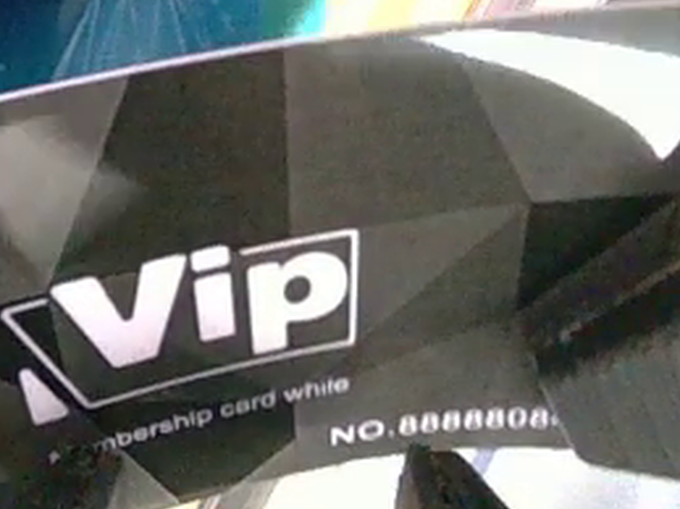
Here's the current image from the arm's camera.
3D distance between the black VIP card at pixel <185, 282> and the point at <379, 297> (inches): 0.7
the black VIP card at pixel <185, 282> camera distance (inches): 3.3
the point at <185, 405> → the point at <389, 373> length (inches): 0.8
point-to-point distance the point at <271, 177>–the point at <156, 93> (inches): 0.5
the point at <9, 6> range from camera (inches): 3.2
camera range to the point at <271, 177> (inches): 3.1
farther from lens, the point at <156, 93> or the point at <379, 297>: point at <379, 297>
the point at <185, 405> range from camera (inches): 3.7
